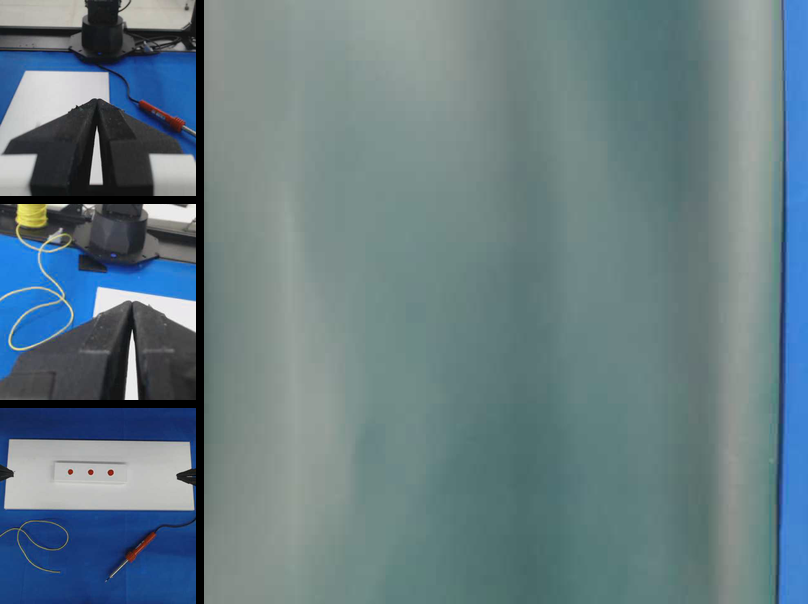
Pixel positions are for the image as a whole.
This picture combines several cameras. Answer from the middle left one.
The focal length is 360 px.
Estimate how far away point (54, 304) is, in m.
0.59
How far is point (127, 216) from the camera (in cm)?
68.5
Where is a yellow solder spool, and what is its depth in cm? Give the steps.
Location: (33, 206)
Endpoints: (17, 205), (46, 207)
Size in the image = sqrt((46 - 17)^2 + (207 - 205)^2) = 29 px
Actual size ≈ 6.3 cm
Distance from the camera = focal length * actual size / size in the image = 360 * 6.3 / 29 = 78.2 cm
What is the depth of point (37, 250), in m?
0.74
